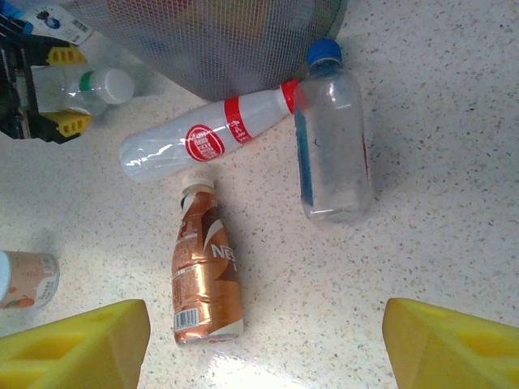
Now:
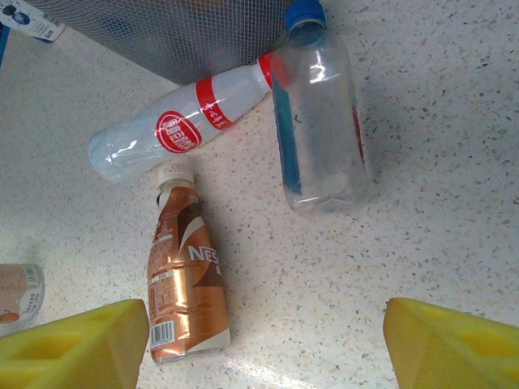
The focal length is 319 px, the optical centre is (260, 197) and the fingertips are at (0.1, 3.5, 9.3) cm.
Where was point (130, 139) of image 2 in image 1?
[159, 146]
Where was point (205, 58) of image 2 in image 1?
[233, 80]
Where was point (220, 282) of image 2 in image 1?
[235, 278]
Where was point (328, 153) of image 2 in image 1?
[338, 172]
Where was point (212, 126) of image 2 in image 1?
[235, 140]
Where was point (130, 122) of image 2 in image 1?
[160, 131]
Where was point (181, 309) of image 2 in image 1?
[204, 298]
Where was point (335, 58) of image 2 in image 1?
[347, 91]
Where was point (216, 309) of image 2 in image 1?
[233, 301]
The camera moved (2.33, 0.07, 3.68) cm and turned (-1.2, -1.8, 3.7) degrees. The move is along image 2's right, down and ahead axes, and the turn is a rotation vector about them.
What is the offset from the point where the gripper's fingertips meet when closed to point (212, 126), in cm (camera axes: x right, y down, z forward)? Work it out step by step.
In image 1: (235, 140)
Lens distortion: small
Corrected for the turn = (235, 140) rotated by (1.2, 1.8, -3.7) degrees = (241, 135)
Disparity in x = 241 - 212 = 29 px
Pixels from centre = 241 - 260 = -19 px
Depth = (focal length * move right - pixels from centre * move ahead) / disparity = (319 * 2.33 - (-19) * 3.68) / 29 = (743.27 - (-69.92)) / 29 = 813.19 / 29 = 28.0 cm
Right of the camera = (x - centre x) * depth / focal length = (212 - 260) * 28.0 / 319 = -4.2 cm
Down from the camera = (y - centre y) * depth / focal length = (126 - 197) * 28.0 / 319 = -6.2 cm
Offset = (right, down, depth) - fingertips = (-4.2, -6.2, 28.0) - (0.1, 3.5, 9.3) = (-4.3, -9.7, 18.7) cm
Is that point where the fingertips would close? no
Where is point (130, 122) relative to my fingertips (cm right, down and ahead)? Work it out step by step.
In image 1: (160, 131)
Lens distortion: small
Corrected for the turn = (160, 131) rotated by (1.2, 1.8, -3.7) degrees = (166, 131)
Disparity in x = 166 - 130 = 36 px
Pixels from centre = 166 - 260 = -94 px
Depth = (focal length * move right - pixels from centre * move ahead) / disparity = (319 * 2.33 - (-94) * 3.68) / 36 = (743.27 - (-345.92)) / 36 = 1089.19 / 36 = 30.3 cm
Right of the camera ~ -12.5 cm
Down from the camera ~ -7.2 cm
Offset = (right, down, depth) - fingertips = (-12.5, -7.2, 30.3) - (0.1, 3.5, 9.3) = (-12.6, -10.7, 21.0) cm
Is that point where the fingertips would close? no
